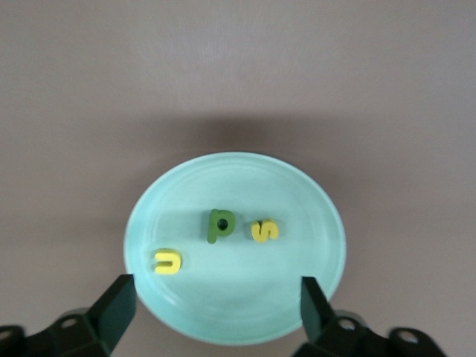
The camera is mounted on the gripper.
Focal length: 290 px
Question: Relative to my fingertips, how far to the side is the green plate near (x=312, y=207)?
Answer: Close to 0.077 m right.

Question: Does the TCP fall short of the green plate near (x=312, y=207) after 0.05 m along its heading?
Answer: Yes.

